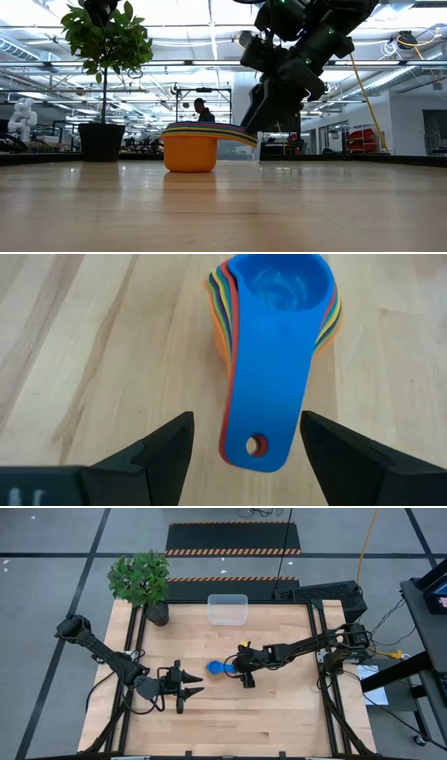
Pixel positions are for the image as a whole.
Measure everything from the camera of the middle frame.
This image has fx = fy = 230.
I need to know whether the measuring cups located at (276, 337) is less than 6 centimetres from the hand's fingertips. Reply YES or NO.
YES
